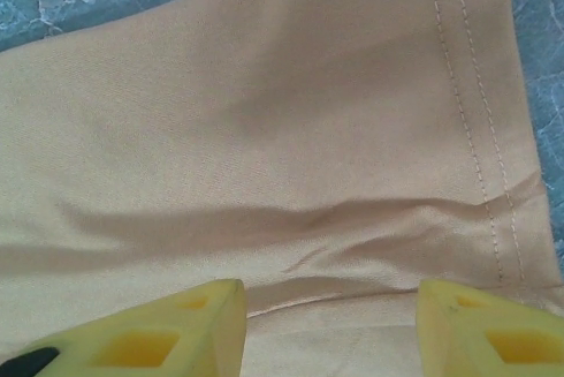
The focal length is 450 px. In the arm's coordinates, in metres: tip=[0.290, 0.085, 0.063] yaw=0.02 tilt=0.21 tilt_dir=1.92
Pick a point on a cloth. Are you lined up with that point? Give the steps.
Cloth: pixel (305, 128)
Spot straight below the gripper: (341, 207)
Error right in the picture ≈ -0.011 m
Error up in the picture ≈ 0.024 m
Picture right, in the arm's axes = (cos(yaw), sin(yaw)) = (cos(0.02), sin(0.02)) = (1.000, 0.020)
Picture up, in the arm's axes = (-sin(yaw), cos(yaw)) = (-0.020, 1.000)
Move = error right × picture right + error up × picture up = -0.011 × (1.000, 0.020) + 0.024 × (-0.020, 1.000) = (-0.011, 0.024) m
Target = tip + move = (0.290, 0.085) + (-0.011, 0.024) = (0.279, 0.109) m
Length of the move = √((-0.011)² + 0.024²) = 0.026 m
Lined up (within 0.02 m)? 0.026 ≥ 0.02, so no
